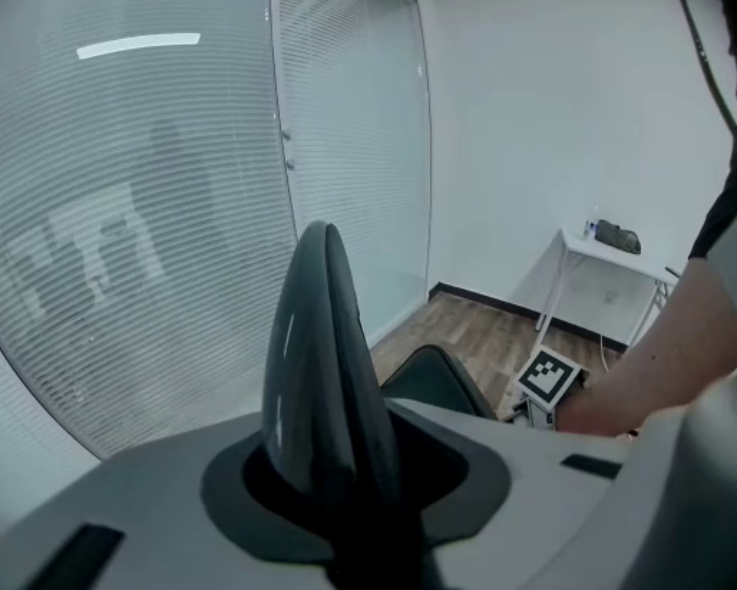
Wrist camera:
[request] Report the depth value at pixel (519, 290).
[reply] 1.63 m.
[request] How much distance separates the camera from pixel (369, 162)?
[reply] 1.03 m.
[request] Is pixel (445, 293) at a shallower depth than pixel (430, 224)?
[reply] No.
[request] If I'm looking through this camera, how far away is pixel (162, 227)?
[reply] 0.48 m.
[request] If I'm looking through this camera, how far away is pixel (225, 297)?
[reply] 0.70 m.
[request] How far is pixel (459, 207) from me, looking through this camera?
[reply] 1.64 m.
